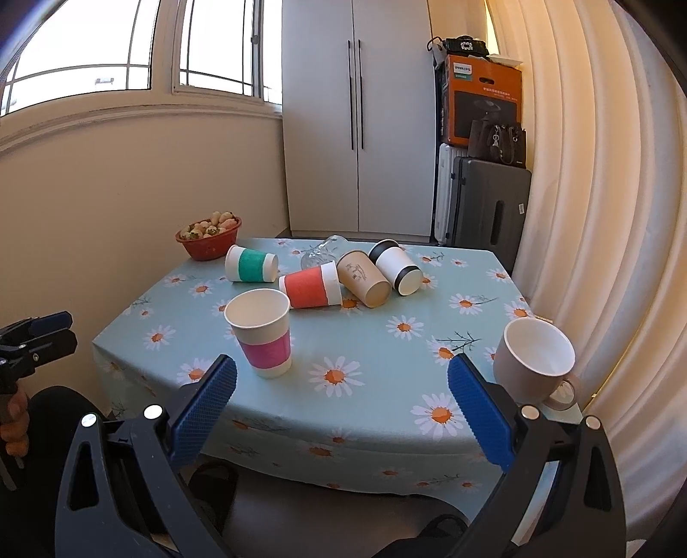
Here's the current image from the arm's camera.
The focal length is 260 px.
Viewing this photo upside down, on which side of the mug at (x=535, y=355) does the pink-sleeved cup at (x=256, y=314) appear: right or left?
right
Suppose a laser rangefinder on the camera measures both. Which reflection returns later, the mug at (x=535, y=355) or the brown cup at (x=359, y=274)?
the brown cup
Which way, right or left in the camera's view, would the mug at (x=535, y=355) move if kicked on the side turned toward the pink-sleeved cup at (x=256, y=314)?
right
